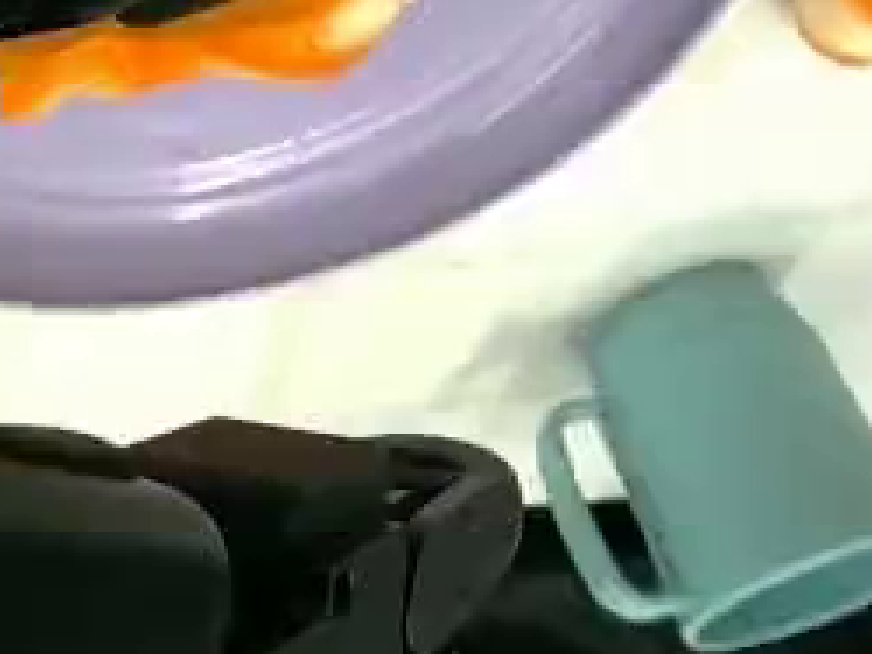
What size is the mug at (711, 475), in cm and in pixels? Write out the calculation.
True size ≈ 10.7 cm
Opposite edges: (609, 314), (808, 628)
Size in the image = √((808 - 609)² + (628 - 314)²) = 372 px
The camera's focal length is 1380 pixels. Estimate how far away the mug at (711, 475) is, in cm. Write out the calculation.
Depth = focal length · true size / size in the image = 1380 · 10.7 / 372 = 39.7 cm
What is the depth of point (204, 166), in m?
0.290
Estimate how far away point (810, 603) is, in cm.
39.6
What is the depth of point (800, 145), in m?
0.367
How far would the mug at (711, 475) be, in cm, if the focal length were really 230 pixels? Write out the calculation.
Depth = focal length · true size / size in the image = 230 · 10.7 / 372 = 6.6 cm
